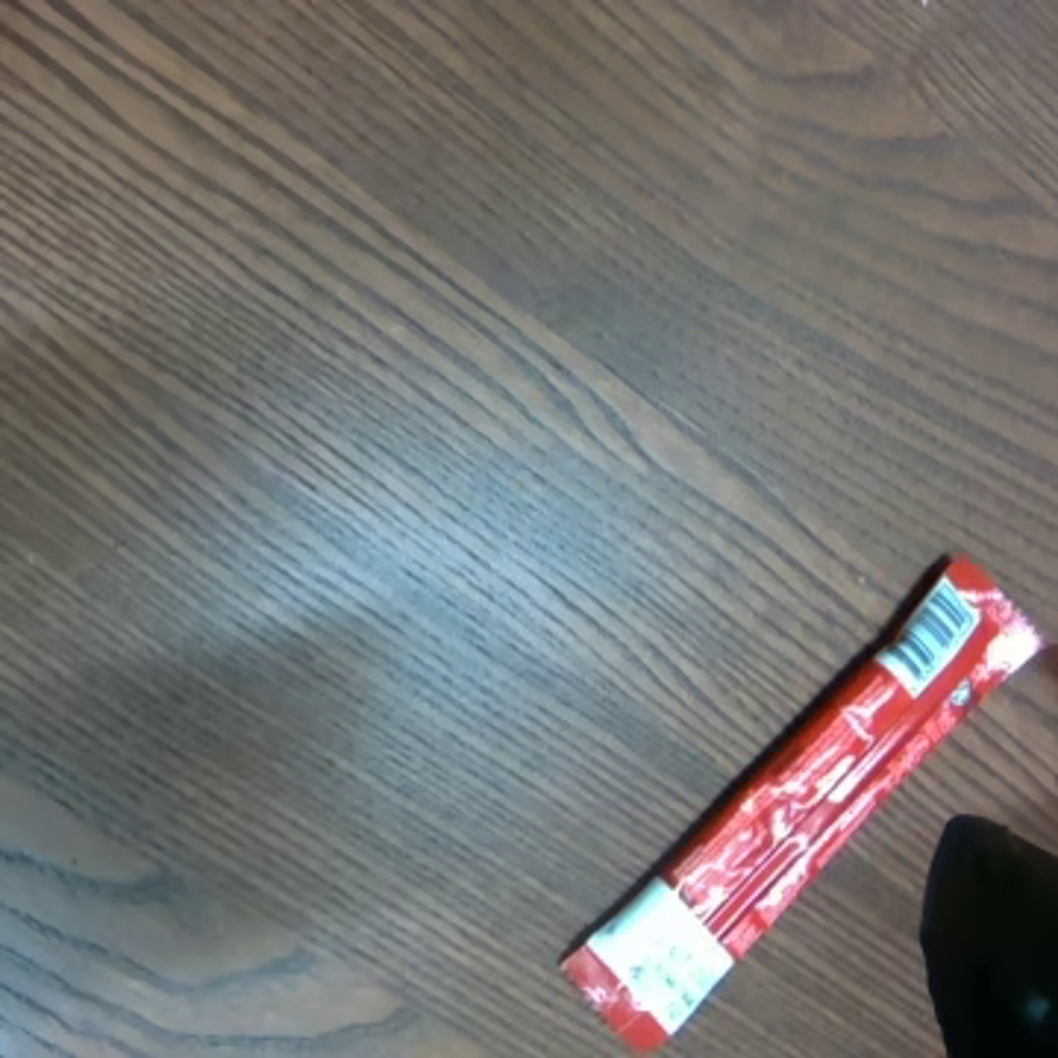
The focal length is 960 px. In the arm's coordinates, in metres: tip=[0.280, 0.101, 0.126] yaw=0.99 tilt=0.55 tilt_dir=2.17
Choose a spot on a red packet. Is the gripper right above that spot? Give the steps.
Red packet: pixel (656, 956)
Where the gripper would land: (273, 700)
Offset right in the image ≈ 0.095 m
Offset up in the image ≈ -0.065 m
Image right, in the arm's axes = (cos(yaw), sin(yaw)) = (cos(0.99), sin(0.99)) = (0.549, 0.836)
Image up, in the arm's axes = (-sin(yaw), cos(yaw)) = (-0.836, 0.549)
Move = offset right × image right + offset up × image up = 0.095 × (0.549, 0.836) + (-0.065) × (-0.836, 0.549) = (0.106, 0.044) m
Target = tip + move = (0.280, 0.101) + (0.106, 0.044) = (0.386, 0.145) m
Distance to move = √(0.106² + 0.044²) = 0.115 m
Lined up (within 0.02 m)? 0.115 ≥ 0.02, so no
